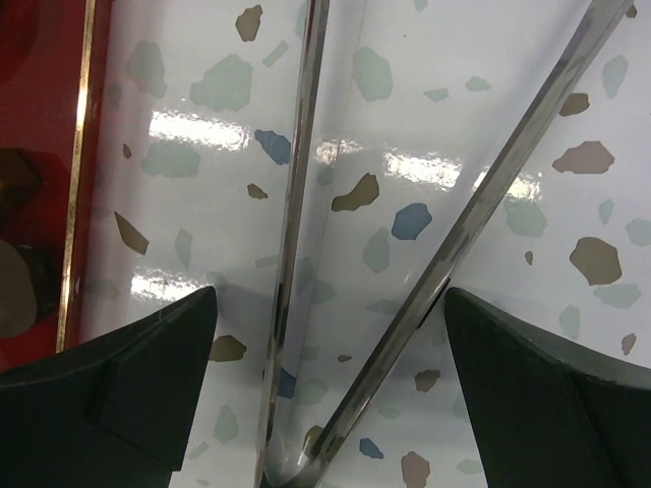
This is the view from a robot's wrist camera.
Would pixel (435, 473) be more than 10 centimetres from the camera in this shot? Yes.
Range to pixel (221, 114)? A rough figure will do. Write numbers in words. Fourteen centimetres.
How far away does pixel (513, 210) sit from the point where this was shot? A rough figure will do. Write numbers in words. Fifteen centimetres.
